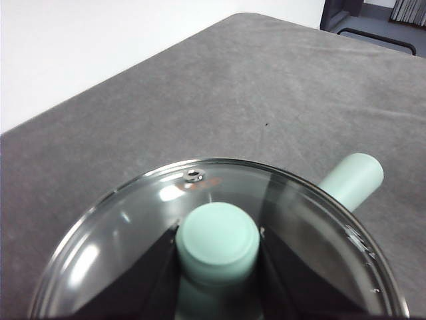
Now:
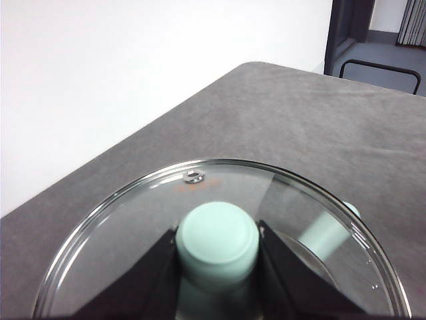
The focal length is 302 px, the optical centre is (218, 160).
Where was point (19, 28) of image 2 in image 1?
out of view
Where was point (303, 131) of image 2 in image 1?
[301, 87]
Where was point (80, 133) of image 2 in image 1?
[39, 72]
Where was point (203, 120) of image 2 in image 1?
[188, 70]
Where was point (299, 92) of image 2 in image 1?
[297, 47]
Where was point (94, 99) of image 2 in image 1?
[56, 30]
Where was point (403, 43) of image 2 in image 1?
[397, 19]
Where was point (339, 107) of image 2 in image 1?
[340, 65]
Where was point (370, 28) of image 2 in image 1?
[364, 2]
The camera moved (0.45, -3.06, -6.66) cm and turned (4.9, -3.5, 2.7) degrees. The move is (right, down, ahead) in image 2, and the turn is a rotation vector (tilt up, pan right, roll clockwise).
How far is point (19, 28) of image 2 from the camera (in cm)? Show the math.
In image 1: out of view, so can't triangulate
Depth ≈ 40.4 cm
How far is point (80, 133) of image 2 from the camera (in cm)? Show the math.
In image 1: (39, 72)
Lens distortion: small
With the camera's turn undone = (39, 72) rotated by (-4.9, 3.5, -2.7) degrees = (63, 109)
Shift in y = 109 - 133 = -24 px
Pixels from centre = 109 - 160 = -51 px
Depth = (focal length · move down - pixels from centre · move ahead) / shift = (302 · (-3.06) - (-51) · (-6.66)) / (-24) = (-924.12 - 339.66) / (-24) = -1263.78 / (-24) = 52.7 cm
